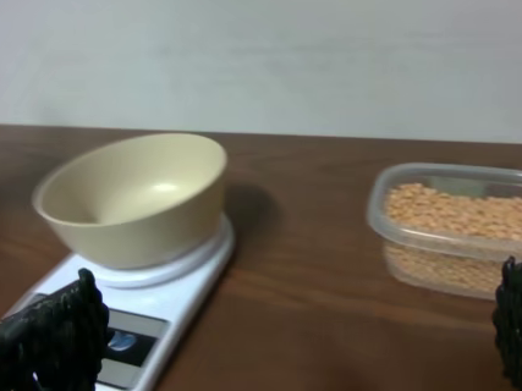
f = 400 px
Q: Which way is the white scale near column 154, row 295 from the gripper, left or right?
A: left
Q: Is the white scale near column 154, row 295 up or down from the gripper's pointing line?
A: down
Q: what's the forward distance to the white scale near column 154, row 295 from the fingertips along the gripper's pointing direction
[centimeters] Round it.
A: 19 cm
